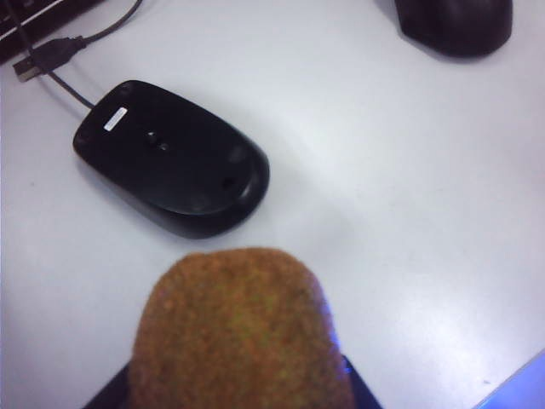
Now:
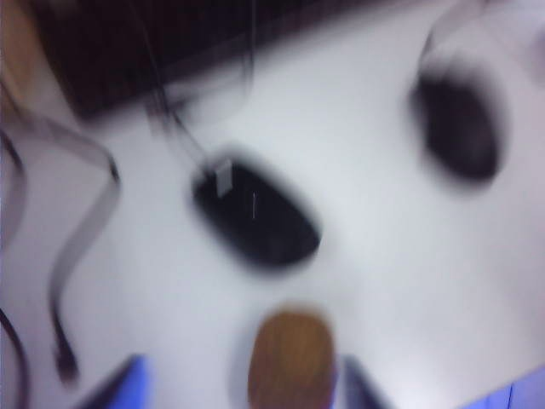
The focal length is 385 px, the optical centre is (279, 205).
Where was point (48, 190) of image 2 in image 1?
out of view
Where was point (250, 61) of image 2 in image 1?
out of view
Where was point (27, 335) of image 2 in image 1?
out of view
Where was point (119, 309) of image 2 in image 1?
[5, 327]
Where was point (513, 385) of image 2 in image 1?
out of view
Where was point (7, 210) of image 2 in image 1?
out of view
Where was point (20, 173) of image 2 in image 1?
out of view
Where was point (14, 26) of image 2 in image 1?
out of view
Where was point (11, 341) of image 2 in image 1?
out of view
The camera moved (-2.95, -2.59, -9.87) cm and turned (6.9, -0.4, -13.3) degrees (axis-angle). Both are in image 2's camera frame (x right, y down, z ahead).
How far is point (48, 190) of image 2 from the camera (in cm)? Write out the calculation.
Same point in image 1: out of view, so can't triangulate
Depth by eye ≈ 32.5 cm
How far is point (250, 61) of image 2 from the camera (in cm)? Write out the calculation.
Same point in image 1: out of view, so can't triangulate
Depth by eye ≈ 37.5 cm
